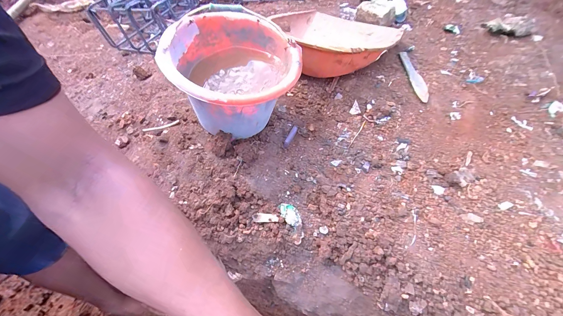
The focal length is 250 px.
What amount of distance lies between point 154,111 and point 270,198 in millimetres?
396

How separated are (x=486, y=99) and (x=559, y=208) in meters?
0.351

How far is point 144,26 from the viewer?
3.703 feet

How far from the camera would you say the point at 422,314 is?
1.434ft

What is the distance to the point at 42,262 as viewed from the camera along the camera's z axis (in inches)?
21.33

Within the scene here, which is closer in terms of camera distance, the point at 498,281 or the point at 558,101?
the point at 498,281

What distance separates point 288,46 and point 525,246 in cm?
61.3

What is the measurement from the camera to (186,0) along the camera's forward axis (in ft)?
3.942

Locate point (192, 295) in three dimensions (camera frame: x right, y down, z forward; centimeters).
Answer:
(-7.4, 11.4, 20.9)

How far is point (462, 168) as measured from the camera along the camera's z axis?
602 millimetres

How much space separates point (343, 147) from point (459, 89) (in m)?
0.455

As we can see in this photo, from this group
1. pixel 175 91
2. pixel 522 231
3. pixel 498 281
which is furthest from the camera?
pixel 175 91

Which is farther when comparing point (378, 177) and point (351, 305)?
point (378, 177)

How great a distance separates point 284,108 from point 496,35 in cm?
90.5

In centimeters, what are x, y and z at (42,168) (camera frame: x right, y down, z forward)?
(-16.4, 0.7, 17.2)

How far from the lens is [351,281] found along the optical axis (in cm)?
45.9

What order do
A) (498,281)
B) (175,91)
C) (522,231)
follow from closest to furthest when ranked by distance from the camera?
(498,281), (522,231), (175,91)

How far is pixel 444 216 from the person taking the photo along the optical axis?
1.728ft

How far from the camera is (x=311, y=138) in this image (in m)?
0.651

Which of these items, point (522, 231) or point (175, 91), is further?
point (175, 91)

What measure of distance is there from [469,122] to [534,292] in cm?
42.8

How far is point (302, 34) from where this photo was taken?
0.979m

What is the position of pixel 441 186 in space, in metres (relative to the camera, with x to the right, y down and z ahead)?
(0.359, 0.064, 0.570)
